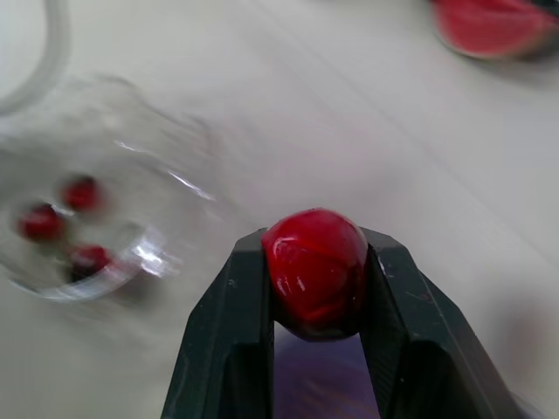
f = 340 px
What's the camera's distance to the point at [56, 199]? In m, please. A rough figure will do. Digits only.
0.29
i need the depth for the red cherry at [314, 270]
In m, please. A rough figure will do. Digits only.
0.07
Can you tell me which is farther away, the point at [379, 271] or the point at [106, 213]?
point at [106, 213]
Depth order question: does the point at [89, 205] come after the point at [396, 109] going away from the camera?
no
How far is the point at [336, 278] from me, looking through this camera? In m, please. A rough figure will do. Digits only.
0.07
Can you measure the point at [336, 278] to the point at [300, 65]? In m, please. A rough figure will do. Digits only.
0.36
